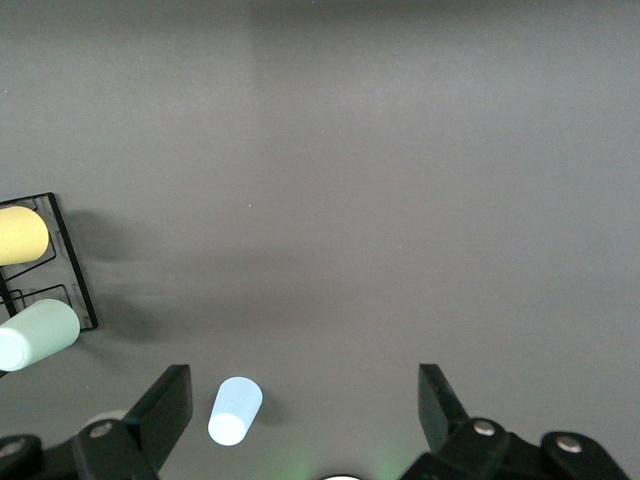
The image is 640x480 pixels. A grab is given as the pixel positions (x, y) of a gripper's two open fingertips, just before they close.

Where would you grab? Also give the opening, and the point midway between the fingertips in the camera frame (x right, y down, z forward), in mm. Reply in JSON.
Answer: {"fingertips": [[207, 406], [257, 423]], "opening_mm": 82, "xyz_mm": [-140, 269, 595]}

